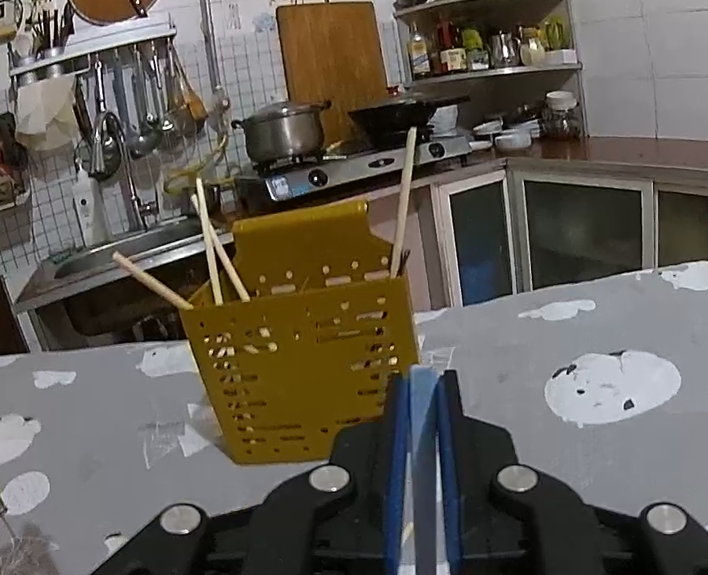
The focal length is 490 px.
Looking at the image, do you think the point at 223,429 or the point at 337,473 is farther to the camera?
the point at 223,429

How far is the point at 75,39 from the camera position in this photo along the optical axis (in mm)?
1261

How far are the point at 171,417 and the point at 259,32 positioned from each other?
1603 mm

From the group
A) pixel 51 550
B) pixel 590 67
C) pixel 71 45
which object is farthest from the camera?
pixel 590 67

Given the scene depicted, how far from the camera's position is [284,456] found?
1.119 ft

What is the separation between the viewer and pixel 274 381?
0.320 meters

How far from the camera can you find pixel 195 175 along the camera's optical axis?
157.5 cm

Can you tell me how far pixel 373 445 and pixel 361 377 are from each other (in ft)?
0.746

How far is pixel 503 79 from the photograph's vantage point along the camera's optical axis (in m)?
1.927

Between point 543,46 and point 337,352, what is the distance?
187.6 centimetres

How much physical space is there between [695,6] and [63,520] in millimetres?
2017

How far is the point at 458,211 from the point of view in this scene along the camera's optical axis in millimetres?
1495

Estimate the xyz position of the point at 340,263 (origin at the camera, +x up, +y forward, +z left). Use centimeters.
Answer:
(1.8, 36.8, 1.0)

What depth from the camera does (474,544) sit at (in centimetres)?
6.3

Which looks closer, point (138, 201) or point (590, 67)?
point (138, 201)

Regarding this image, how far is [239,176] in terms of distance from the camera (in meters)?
1.549

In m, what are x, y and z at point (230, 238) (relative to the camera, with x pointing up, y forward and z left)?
(0.115, 1.149, 0.300)

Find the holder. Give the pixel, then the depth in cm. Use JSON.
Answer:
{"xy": [299, 372], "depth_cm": 31.6}
